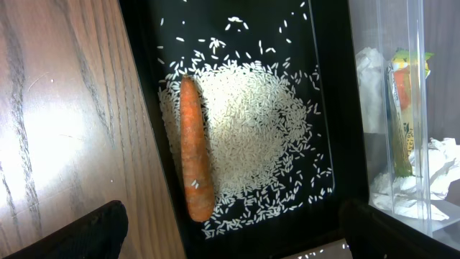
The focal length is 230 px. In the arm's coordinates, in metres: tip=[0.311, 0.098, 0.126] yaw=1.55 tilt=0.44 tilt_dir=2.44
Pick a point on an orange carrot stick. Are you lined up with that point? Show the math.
Orange carrot stick: pixel (195, 150)
Where the gripper would land: (193, 153)
Error right in the picture ≈ 0.002 m
Error up in the picture ≈ 0.002 m
Picture right, in the arm's axes = (cos(yaw), sin(yaw)) = (cos(1.55), sin(1.55)) = (0.021, 1.000)
Picture up, in the arm's axes = (-sin(yaw), cos(yaw)) = (-1.000, 0.021)
Move = error right · picture right + error up · picture up = 0.002 · (0.021, 1.000) + 0.002 · (-1.000, 0.021) = (-0.002, 0.002) m
Target = tip + move = (0.311, 0.098) + (-0.002, 0.002) = (0.309, 0.100) m
Length of the move = √((-0.002)² + 0.002²) = 0.003 m
Lined up (within 0.02 m)? 0.003 < 0.02, so yes
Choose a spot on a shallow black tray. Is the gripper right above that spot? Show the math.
Shallow black tray: pixel (144, 65)
Where the gripper would land: (193, 153)
Error right in the picture ≈ -0.041 m
Error up in the picture ≈ 0.076 m
Picture right, in the arm's axes = (cos(yaw), sin(yaw)) = (cos(1.55), sin(1.55)) = (0.021, 1.000)
Picture up, in the arm's axes = (-sin(yaw), cos(yaw)) = (-1.000, 0.021)
Move = error right · picture right + error up · picture up = -0.041 · (0.021, 1.000) + 0.076 · (-1.000, 0.021) = (-0.077, -0.039) m
Target = tip + move = (0.311, 0.098) + (-0.077, -0.039) = (0.234, 0.059) m
Length of the move = √((-0.077)² + (-0.039)²) = 0.086 m
Lined up (within 0.02 m)? 0.086 ≥ 0.02, so no
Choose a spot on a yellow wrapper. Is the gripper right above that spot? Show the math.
Yellow wrapper: pixel (402, 108)
Where the gripper would land: (193, 153)
Error right in the picture ≈ 0.210 m
Error up in the picture ≈ 0.041 m
Picture right, in the arm's axes = (cos(yaw), sin(yaw)) = (cos(1.55), sin(1.55)) = (0.021, 1.000)
Picture up, in the arm's axes = (-sin(yaw), cos(yaw)) = (-1.000, 0.021)
Move = error right · picture right + error up · picture up = 0.210 · (0.021, 1.000) + 0.041 · (-1.000, 0.021) = (-0.037, 0.211) m
Target = tip + move = (0.311, 0.098) + (-0.037, 0.211) = (0.274, 0.309) m
Length of the move = √((-0.037)² + 0.211²) = 0.214 m
Lined up (within 0.02 m)? 0.214 ≥ 0.02, so no
